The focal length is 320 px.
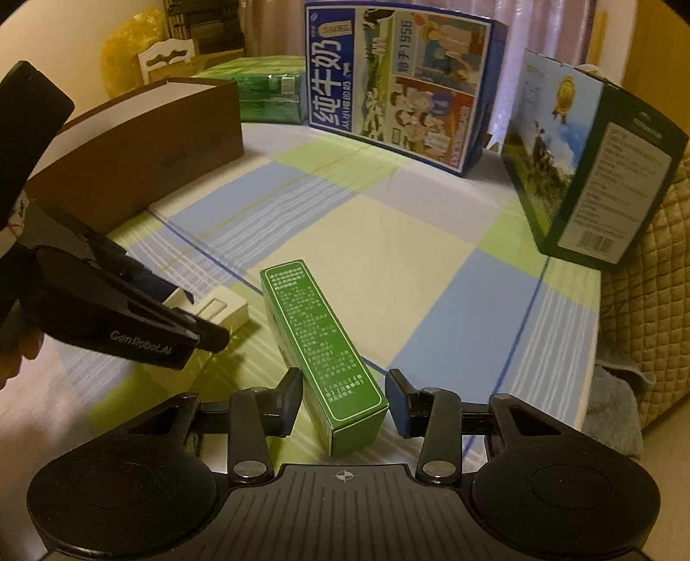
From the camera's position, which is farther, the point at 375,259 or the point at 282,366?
the point at 375,259

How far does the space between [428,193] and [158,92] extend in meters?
0.511

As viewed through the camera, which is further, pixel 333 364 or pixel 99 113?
pixel 99 113

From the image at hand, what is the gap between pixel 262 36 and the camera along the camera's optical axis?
53.64 inches

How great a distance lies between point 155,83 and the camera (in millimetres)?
414

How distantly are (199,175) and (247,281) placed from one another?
8.87 inches

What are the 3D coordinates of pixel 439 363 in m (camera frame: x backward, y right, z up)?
(-0.219, 0.068, -0.047)

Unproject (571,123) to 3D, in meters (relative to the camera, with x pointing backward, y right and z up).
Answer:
(-0.221, 0.223, 0.171)

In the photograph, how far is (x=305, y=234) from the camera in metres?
0.307

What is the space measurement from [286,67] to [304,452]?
60.8 centimetres

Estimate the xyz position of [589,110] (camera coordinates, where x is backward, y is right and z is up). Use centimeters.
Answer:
(-18.6, 21.8, 16.6)

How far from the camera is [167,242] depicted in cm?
29.9

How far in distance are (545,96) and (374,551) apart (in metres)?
0.437

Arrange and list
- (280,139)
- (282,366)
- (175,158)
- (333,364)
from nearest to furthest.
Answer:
(333,364), (282,366), (175,158), (280,139)

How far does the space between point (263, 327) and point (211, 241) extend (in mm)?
125

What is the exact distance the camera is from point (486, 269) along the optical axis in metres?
0.283

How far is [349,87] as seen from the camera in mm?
403

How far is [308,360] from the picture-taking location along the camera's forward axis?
0.436ft

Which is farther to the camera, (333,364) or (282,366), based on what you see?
(282,366)

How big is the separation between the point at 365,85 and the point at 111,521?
0.495m

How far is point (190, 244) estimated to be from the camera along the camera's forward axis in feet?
0.972

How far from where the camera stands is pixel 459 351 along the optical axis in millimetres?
226

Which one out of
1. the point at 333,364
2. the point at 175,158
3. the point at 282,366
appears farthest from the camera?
the point at 175,158
